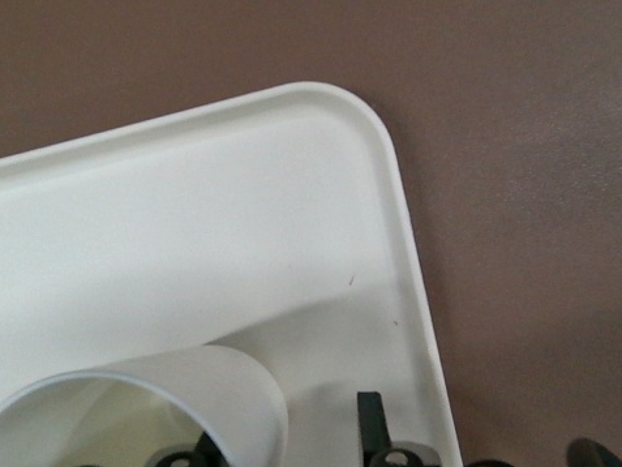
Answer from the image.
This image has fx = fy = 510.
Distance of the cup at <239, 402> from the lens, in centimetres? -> Maybe 14.3 centimetres.
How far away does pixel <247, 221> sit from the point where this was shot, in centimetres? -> Pixel <247, 221> sits about 19.7 centimetres away.
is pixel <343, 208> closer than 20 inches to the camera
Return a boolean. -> true
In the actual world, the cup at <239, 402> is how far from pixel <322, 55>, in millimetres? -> Roughly 132 millimetres in a straight line.
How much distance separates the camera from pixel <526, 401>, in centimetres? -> Roughly 18.3 centimetres from the viewpoint.
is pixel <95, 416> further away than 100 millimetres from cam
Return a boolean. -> true
